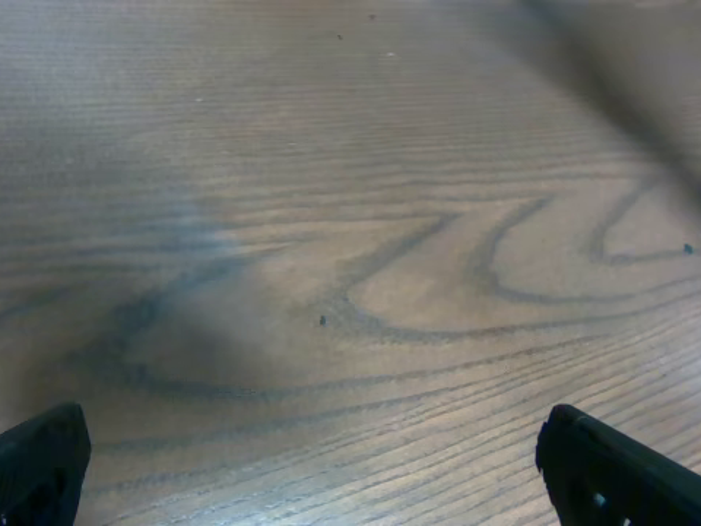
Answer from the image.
- Quick check: how far is the surface at (224, 238) from the surface at (583, 187)?
- about 0.260 m
- Quick check: how far is the surface at (357, 463) from the surface at (43, 459)?
- about 0.159 m
- Quick check: how far is the surface at (100, 48) from the surface at (527, 206)?
- about 0.277 m
- How far away from the viewer does the surface at (583, 187) sit?
- about 0.351 m
